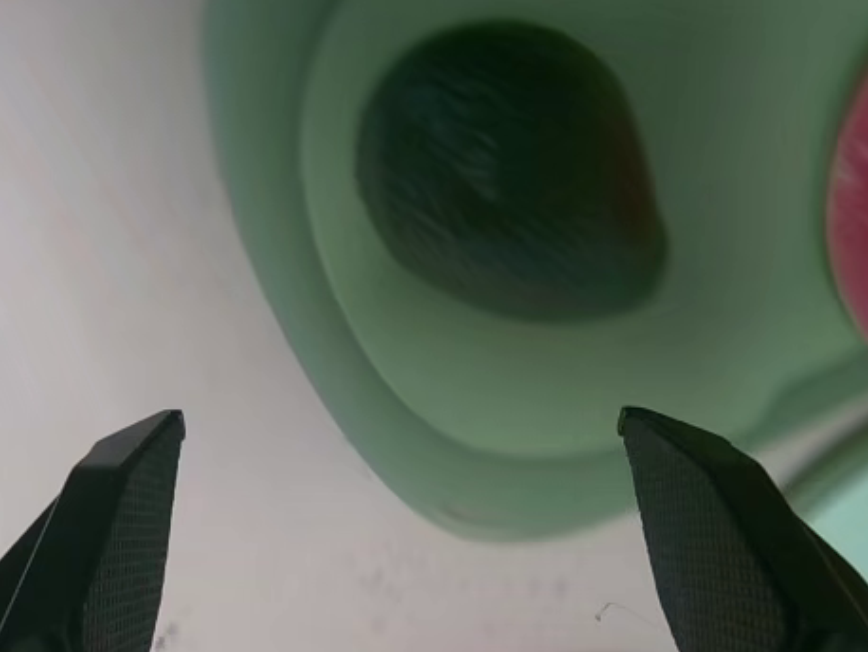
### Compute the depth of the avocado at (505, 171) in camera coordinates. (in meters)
Close to 0.197 m.

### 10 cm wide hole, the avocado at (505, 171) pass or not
Yes

